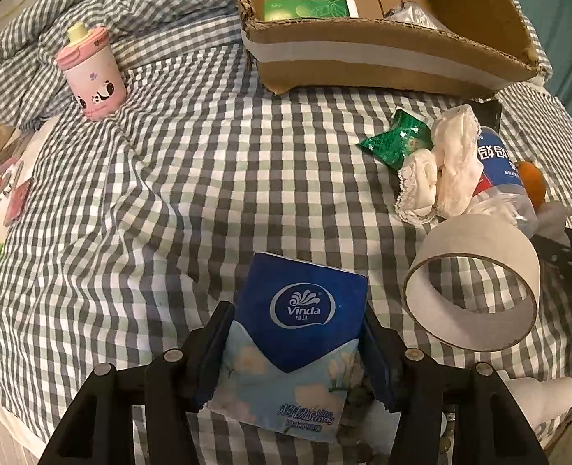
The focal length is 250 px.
1. Where along the depth axis is the grey-and-white checked bedsheet at pixel <171, 191>, counting from the camera, in metres? No need to be exact. Digits only.
0.18
2. Find which of the crumpled green foil wrapper at pixel <397, 140> and the blue-and-pale-blue Vinda tissue pack at pixel <298, 331> lies farther from the camera.
crumpled green foil wrapper
3. How far from the camera would you say the open brown cardboard box at pixel <385, 59> is, in metres? No need to be exact. Digits only.
0.15
4. From the camera's point of view, is the spot at <429, 160> or the spot at <310, 451> farther away?
spot at <429, 160>
5. Estimate the camera's range to the spot at <100, 140>. [metres] No need to be exact. Digits only.
0.23
6. What distance is the spot at <171, 208> from the camera at, in metres? No need to be exact. Digits only.
0.17
7. Quick one: depth of the spot at <149, 222>, in metres? No need to be exact. Digits only.
0.17
8. How far back from the lens is the spot at <132, 196>, in metres? No need to be exact. Digits only.
0.19
